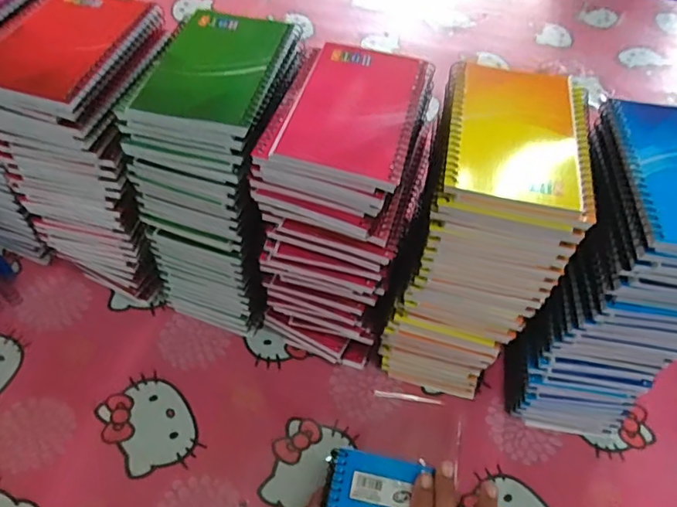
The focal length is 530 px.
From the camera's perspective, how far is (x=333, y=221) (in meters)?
0.361

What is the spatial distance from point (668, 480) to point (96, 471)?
49.0 centimetres

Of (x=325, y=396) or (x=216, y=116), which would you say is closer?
(x=216, y=116)

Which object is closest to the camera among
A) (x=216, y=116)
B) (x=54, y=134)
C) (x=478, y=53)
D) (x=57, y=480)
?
(x=216, y=116)

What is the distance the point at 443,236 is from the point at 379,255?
0.046 meters

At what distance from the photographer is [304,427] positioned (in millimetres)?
473

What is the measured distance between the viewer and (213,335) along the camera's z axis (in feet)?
1.701

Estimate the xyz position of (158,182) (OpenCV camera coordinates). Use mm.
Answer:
(-133, -53, 395)

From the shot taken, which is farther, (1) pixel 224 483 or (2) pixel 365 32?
(2) pixel 365 32

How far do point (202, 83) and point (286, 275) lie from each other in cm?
16.4

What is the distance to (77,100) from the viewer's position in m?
0.356

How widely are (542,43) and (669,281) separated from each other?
0.689m

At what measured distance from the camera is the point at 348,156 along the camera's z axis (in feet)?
1.104

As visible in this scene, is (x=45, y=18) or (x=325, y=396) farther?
(x=325, y=396)

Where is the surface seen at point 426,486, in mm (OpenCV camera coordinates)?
(64, 169, 387)

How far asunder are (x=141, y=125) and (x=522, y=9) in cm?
81.0

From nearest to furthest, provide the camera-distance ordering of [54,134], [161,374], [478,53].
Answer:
1. [54,134]
2. [161,374]
3. [478,53]

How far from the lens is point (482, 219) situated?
32.8 centimetres

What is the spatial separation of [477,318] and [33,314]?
1.379ft

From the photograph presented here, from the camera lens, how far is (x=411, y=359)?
1.596 feet

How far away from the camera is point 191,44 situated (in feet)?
1.289

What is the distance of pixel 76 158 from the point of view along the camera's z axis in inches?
15.70

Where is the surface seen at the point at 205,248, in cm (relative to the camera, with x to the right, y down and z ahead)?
(-11.0, -0.4, 44.3)
